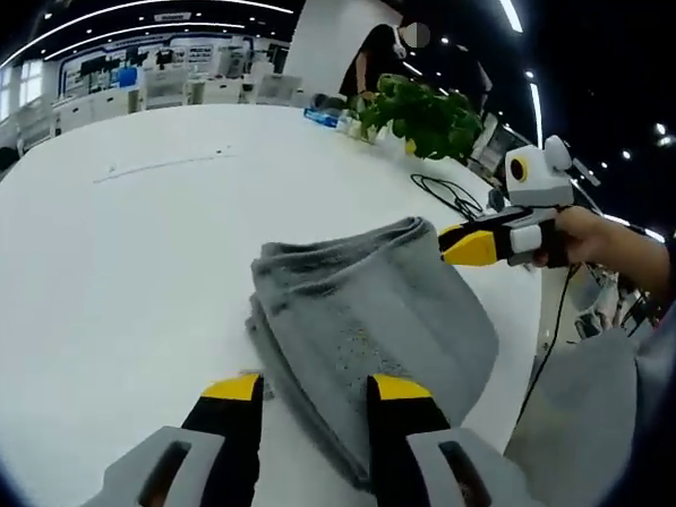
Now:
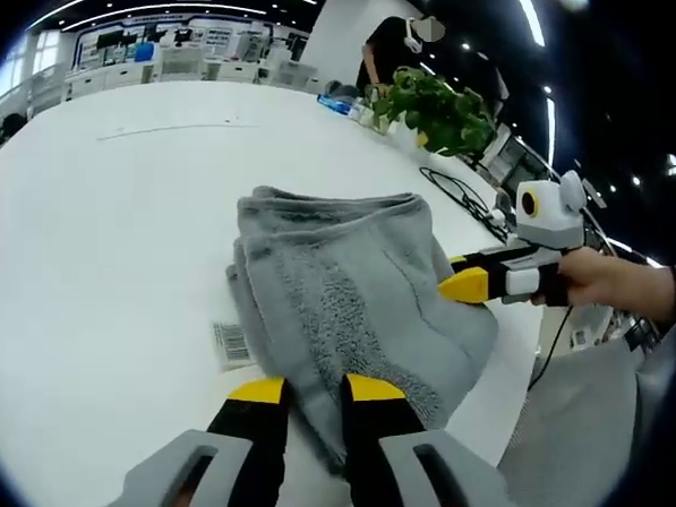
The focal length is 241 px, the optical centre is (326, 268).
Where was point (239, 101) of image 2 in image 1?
[227, 126]
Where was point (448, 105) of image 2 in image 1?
[435, 109]
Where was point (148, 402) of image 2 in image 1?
hidden
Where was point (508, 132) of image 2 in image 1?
[496, 122]
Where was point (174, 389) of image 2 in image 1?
hidden
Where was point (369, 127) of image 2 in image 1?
[358, 138]
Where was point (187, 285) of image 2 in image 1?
[208, 336]
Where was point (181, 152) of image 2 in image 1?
[178, 193]
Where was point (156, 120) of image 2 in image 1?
[148, 157]
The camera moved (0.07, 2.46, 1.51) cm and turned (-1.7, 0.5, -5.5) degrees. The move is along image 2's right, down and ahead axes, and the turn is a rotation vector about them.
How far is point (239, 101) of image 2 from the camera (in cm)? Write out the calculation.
Match in image 1: (227, 126)
Lens distortion: too large to triangulate
Depth by eye ≈ 47.3 cm
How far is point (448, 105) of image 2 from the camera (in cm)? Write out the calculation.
Match in image 1: (435, 109)
Lens distortion: too large to triangulate
Depth by eye ≈ 46.7 cm
